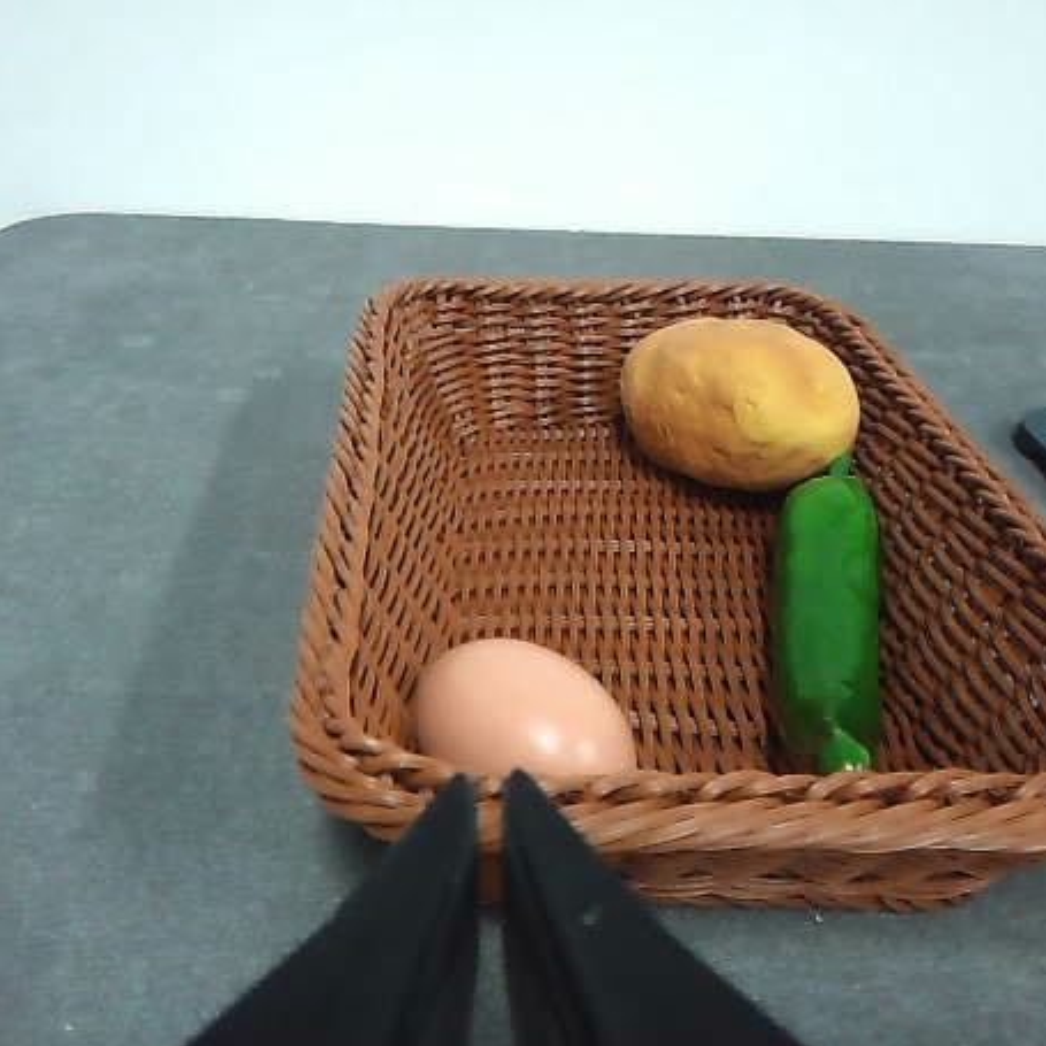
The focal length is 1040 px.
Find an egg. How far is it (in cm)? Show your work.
Position in the image: (520, 716)
Opposite edges: (412, 705), (621, 711)
Span in pixels = sqrt((621 - 412)^2 + (711 - 705)^2) = 209 px
Real span ≈ 4.9 cm
Depth = focal length * real span / span in pixels = 1040 * 4.9 / 209 = 24.4 cm
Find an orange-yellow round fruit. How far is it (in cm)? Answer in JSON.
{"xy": [741, 401], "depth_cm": 35.0}
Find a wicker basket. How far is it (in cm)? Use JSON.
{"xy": [426, 463], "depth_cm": 36.8}
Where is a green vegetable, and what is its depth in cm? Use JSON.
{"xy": [826, 617], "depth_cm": 29.0}
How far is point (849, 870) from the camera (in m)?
0.23
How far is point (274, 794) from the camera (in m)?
0.28
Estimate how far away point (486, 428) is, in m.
0.43
